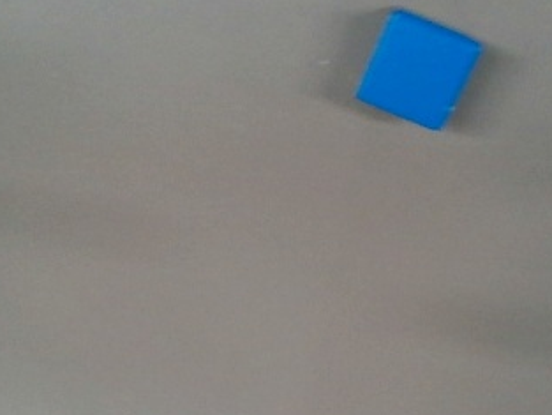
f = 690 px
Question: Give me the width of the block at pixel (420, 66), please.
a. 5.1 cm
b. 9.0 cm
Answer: a. 5.1 cm

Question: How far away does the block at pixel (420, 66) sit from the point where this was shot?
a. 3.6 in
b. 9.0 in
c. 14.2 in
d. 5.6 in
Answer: c. 14.2 in

